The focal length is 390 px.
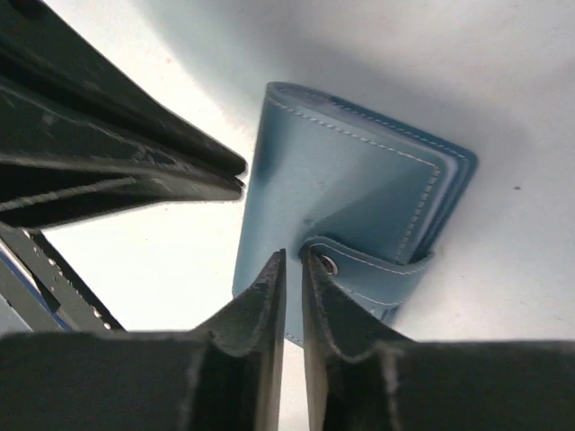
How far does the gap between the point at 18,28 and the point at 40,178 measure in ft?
0.147

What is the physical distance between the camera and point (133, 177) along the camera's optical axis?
0.425 feet

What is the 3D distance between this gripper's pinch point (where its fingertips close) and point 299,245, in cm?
0.6

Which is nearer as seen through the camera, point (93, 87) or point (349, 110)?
point (93, 87)

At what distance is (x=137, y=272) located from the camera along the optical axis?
262 millimetres

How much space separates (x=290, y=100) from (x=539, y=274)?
11.1 cm

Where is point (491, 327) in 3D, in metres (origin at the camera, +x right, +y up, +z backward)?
(0.086, -0.047, -0.159)

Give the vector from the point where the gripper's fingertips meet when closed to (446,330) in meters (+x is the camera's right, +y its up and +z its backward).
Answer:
(0.068, -0.034, -0.020)

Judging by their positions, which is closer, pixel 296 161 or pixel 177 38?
pixel 296 161

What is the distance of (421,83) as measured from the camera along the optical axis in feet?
0.429

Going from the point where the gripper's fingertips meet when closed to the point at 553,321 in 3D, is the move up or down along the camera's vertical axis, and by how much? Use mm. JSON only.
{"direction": "down", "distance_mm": 24}

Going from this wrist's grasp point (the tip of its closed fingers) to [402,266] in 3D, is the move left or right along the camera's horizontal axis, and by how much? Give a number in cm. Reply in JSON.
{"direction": "right", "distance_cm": 3.8}

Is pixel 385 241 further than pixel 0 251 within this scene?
No

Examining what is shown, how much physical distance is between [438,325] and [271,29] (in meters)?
0.142

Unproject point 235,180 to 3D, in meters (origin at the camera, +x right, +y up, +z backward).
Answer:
(-0.019, 0.013, -0.143)

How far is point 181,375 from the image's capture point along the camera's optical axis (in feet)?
0.102

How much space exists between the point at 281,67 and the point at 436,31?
58 millimetres

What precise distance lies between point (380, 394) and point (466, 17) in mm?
124

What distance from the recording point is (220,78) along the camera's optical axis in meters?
0.167

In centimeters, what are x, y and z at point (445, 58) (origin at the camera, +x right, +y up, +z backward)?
(5.1, 5.1, -12.4)

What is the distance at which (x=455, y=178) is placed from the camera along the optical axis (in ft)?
0.390

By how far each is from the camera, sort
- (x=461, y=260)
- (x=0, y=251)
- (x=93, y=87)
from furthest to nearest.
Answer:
(x=0, y=251)
(x=461, y=260)
(x=93, y=87)

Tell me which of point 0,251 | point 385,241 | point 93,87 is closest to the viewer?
point 93,87

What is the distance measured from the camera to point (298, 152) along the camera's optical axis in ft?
0.439

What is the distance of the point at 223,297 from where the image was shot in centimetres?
23.2

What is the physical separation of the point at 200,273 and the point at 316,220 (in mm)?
114

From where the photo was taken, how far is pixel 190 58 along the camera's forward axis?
0.555ft
